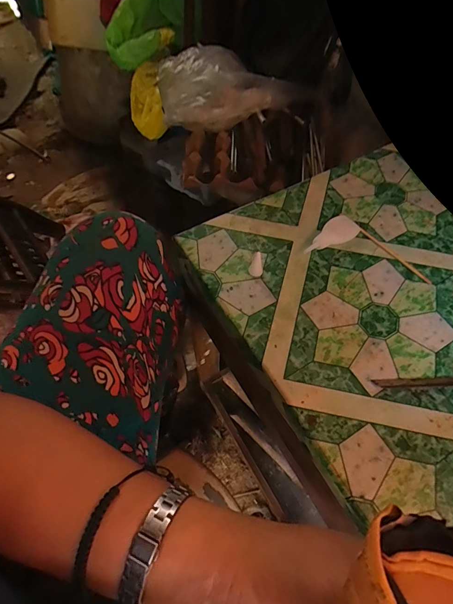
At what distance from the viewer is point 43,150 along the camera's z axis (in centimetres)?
118.3

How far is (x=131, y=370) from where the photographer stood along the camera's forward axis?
36.2 centimetres

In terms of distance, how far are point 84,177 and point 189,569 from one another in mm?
1040

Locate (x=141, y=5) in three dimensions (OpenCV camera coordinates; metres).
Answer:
(-0.178, -0.621, 0.739)

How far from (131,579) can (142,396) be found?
21.0cm

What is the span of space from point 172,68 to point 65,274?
41.8cm

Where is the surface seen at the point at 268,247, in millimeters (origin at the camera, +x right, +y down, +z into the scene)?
(46, -60, 385)

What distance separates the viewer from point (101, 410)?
340mm

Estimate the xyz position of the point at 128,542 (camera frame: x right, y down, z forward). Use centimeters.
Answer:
(-5.1, 12.5, 17.9)

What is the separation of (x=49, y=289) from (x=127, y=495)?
23.1 centimetres

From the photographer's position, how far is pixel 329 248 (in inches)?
15.14

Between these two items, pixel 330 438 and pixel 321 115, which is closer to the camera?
pixel 330 438

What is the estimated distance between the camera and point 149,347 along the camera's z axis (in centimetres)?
38.3

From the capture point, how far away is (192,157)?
1.957 feet

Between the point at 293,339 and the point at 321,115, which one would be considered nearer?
the point at 293,339

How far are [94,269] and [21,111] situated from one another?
1.470 m

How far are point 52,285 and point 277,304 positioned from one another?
22.7 cm

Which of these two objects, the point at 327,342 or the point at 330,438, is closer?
the point at 330,438

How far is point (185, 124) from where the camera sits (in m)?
0.589

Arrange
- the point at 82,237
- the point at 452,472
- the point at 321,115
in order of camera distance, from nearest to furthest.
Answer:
the point at 452,472, the point at 82,237, the point at 321,115

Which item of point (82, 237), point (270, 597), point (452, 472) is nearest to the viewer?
point (270, 597)

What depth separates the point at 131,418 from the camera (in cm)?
36.4

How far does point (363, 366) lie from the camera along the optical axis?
32.4cm
